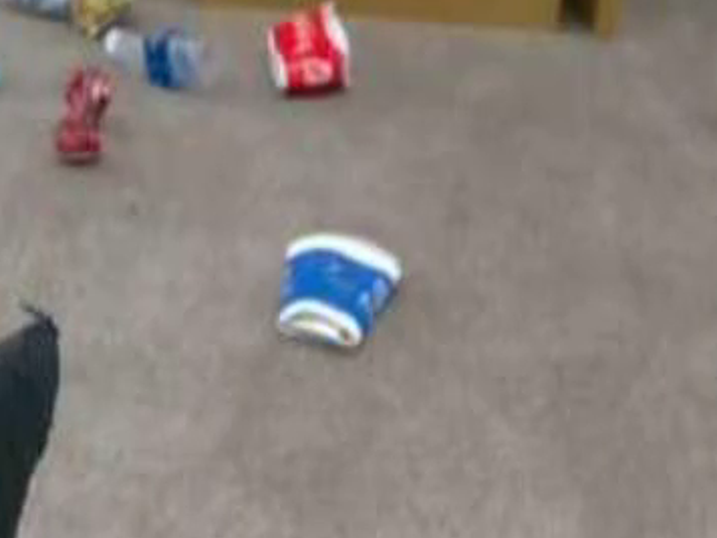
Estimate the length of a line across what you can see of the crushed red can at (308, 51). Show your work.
True span ≈ 10.7 cm
Edge pixels: (269, 59), (348, 43)
Span in the image = √((348 − 269)² + (59 − 43)²) = 81 px
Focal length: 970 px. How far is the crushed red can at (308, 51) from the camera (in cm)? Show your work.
Distance from the camera = focal length × true span / span in the image = 970 × 10.7 / 81 = 128.1 cm
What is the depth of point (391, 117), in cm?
126.7
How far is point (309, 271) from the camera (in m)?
0.946
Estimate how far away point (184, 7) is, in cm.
148.5
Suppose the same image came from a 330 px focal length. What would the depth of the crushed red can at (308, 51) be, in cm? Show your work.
Distance from the camera = focal length × true span / span in the image = 330 × 10.7 / 81 = 43.6 cm
